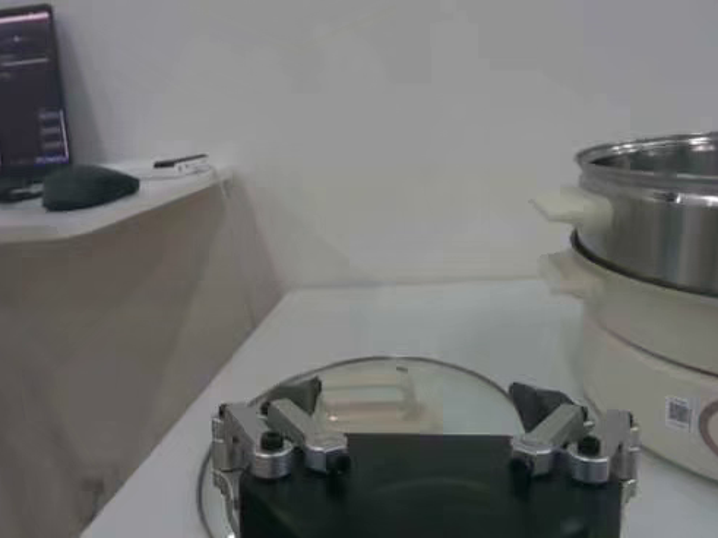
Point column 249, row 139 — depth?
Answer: In camera coordinates, point column 249, row 139 has a depth of 74.7 centimetres.
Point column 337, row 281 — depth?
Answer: In camera coordinates, point column 337, row 281 has a depth of 79.3 centimetres.
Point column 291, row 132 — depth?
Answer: In camera coordinates, point column 291, row 132 has a depth of 73.0 centimetres.
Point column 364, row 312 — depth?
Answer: In camera coordinates, point column 364, row 312 has a depth of 68.4 centimetres.
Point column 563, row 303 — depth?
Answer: In camera coordinates, point column 563, row 303 has a depth of 62.4 centimetres.
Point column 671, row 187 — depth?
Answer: In camera coordinates, point column 671, row 187 has a depth of 28.7 centimetres.
